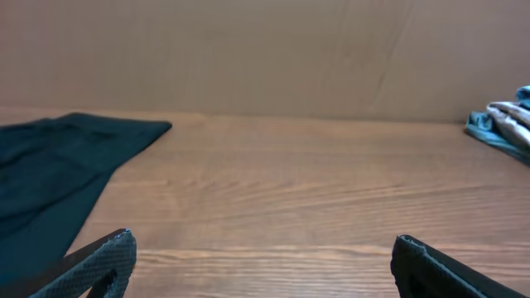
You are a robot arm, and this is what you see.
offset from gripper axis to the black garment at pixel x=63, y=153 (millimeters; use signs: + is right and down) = [-307, 111]
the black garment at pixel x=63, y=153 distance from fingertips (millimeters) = 435
